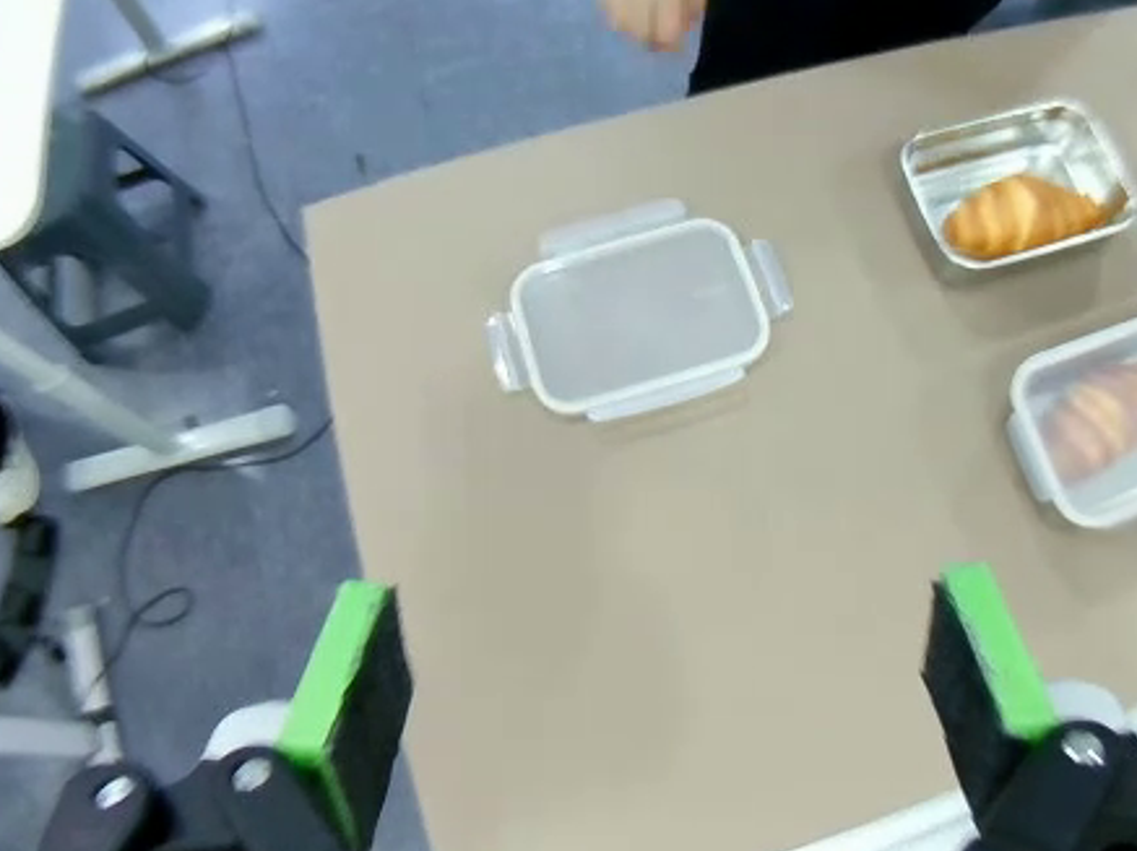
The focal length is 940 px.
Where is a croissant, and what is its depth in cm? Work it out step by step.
Position in the image: (1023, 212)
Edges: (1011, 178), (1031, 249)
Size in the image = sqrt((1031 - 1011)^2 + (249 - 178)^2) = 74 px
Actual size ≈ 5.8 cm
Distance = focal length * actual size / size in the image = 940 * 5.8 / 74 = 73.7 cm
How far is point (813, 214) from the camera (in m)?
0.766
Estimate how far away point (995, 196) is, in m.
0.719
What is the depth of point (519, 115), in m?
1.864
